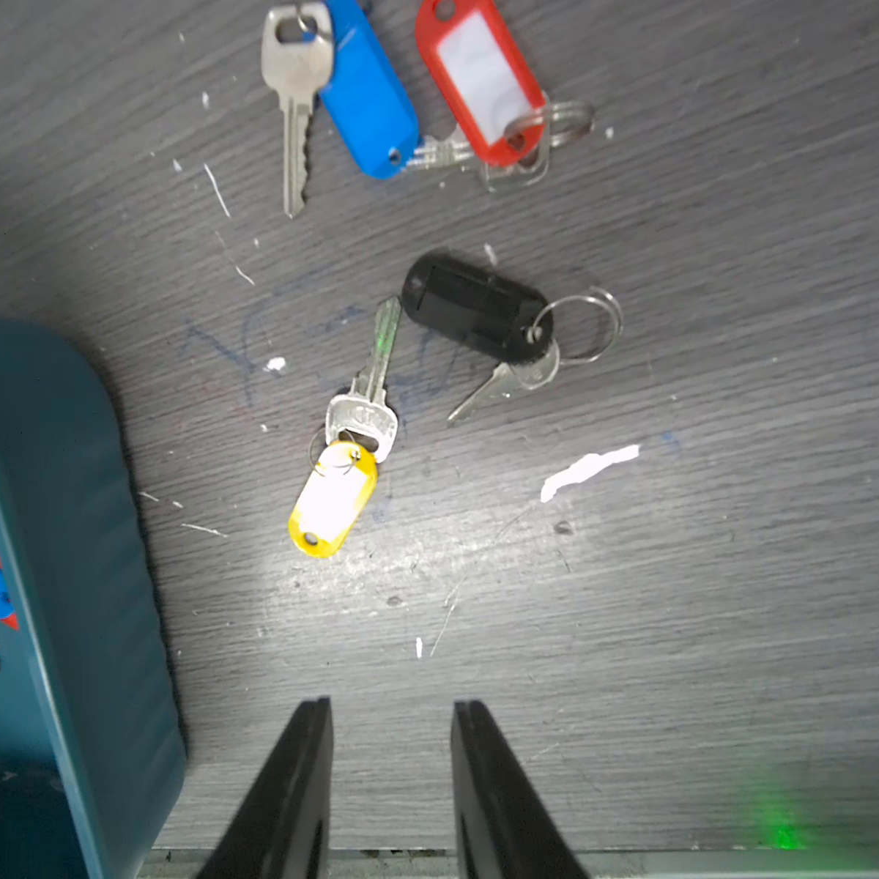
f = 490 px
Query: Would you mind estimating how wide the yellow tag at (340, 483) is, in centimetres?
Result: About 2.2 centimetres
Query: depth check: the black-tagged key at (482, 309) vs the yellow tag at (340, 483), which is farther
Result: The yellow tag
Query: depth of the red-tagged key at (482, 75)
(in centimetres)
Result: About 13.6 centimetres
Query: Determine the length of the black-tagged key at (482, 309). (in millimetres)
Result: About 48 millimetres
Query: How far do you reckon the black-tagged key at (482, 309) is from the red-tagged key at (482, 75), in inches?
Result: About 2.3 inches
